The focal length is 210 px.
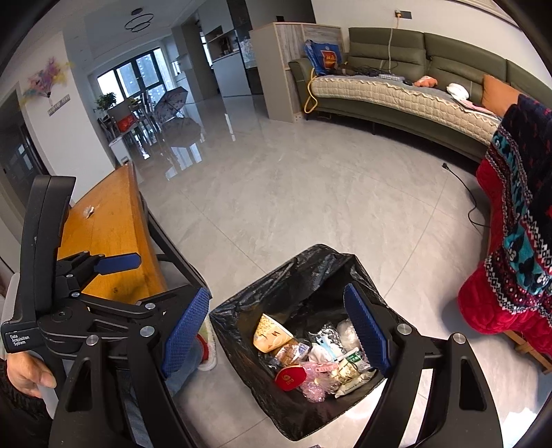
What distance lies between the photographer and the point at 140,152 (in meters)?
2.43

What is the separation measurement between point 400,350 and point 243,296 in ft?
1.42

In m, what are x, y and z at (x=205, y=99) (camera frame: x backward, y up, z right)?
(-4.261, 3.317, -1.728)

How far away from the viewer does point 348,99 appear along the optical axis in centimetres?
121.0

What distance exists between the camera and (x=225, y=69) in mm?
3140

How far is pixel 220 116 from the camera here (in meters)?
2.52

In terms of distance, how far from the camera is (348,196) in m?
0.93

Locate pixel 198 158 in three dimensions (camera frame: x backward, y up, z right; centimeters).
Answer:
(-161.1, 62.9, -64.2)

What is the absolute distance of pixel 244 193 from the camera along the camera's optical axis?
3.611ft

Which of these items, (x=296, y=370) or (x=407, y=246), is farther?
(x=407, y=246)

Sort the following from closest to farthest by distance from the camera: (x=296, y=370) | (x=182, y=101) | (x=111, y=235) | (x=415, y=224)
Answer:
1. (x=111, y=235)
2. (x=296, y=370)
3. (x=415, y=224)
4. (x=182, y=101)

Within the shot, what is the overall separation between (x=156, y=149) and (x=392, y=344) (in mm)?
2961

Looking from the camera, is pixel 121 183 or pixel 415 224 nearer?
pixel 121 183

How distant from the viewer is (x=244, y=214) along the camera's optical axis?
0.98 metres

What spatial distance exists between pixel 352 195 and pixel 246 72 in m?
3.39

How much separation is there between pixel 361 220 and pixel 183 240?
810 millimetres

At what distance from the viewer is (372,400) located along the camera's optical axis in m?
0.40

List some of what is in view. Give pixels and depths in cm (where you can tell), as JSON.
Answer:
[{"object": "wooden table", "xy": [114, 221], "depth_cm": 35.6}, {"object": "small wrapper", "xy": [89, 211]}, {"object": "red round pouch", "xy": [290, 377], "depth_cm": 44.1}, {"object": "black bag", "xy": [311, 262], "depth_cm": 47.1}, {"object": "green sofa", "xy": [397, 100], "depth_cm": 93.2}, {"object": "paper cup", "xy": [271, 333], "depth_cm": 49.6}]
